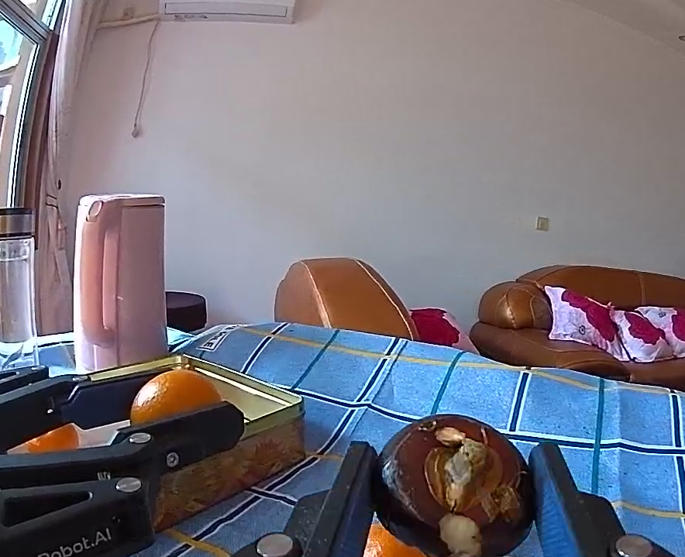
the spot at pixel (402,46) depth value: 8.5 ft.
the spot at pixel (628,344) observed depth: 7.1 ft.
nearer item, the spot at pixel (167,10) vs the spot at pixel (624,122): The spot at pixel (167,10).
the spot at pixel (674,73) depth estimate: 9.5 ft.
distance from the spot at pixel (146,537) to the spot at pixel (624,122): 11.9 ft.
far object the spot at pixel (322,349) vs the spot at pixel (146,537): The spot at pixel (322,349).
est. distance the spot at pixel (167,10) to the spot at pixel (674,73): 12.0 ft.
